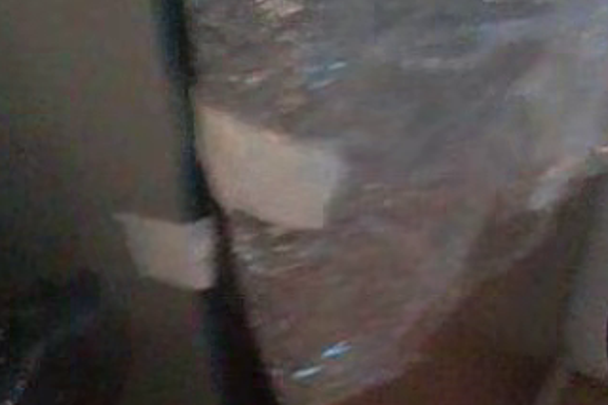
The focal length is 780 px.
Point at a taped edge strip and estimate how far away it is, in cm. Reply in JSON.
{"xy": [282, 179], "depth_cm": 27.2}
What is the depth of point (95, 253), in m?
0.388
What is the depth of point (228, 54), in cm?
25.1
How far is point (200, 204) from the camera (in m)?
0.325
